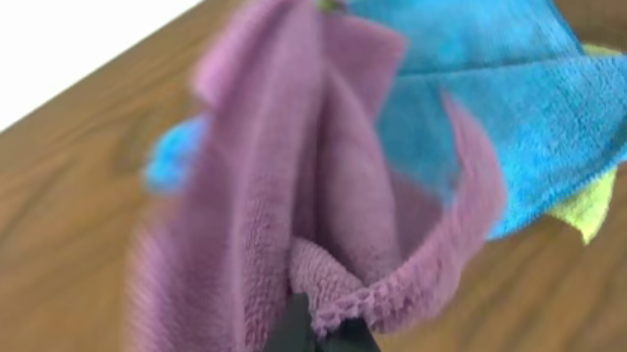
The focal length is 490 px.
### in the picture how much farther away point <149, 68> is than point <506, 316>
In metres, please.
About 0.109 metres

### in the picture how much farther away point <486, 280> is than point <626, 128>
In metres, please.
About 0.046 metres

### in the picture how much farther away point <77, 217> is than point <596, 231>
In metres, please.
About 0.089 metres

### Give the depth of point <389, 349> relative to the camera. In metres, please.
About 0.299 metres

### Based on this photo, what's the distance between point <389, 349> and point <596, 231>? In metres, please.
About 0.141 metres

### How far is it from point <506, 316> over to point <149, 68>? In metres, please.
About 0.321 metres

